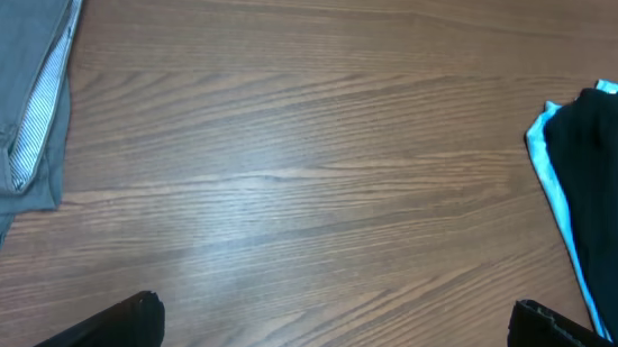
The arm's lateral step to align the jaws with the cloth at (28, 8) is twenty-six centimetres left.
To bring the jaws onto the cloth at (28, 8) vertically in the wrist view, the gripper should travel seven centimetres up.
In the gripper's forward direction, the gap from the tips to the cloth at (28, 8) measures twenty-seven centimetres.
